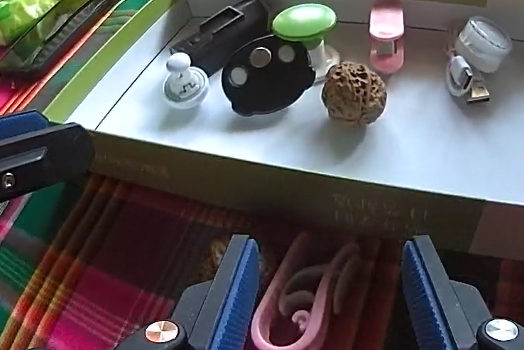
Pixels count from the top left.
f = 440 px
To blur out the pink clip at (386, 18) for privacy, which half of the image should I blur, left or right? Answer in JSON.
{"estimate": "right"}
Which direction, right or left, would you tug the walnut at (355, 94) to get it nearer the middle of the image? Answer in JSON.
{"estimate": "left"}
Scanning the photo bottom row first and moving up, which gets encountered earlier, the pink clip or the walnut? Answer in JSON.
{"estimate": "the walnut"}
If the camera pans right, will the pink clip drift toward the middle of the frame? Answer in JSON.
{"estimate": "yes"}
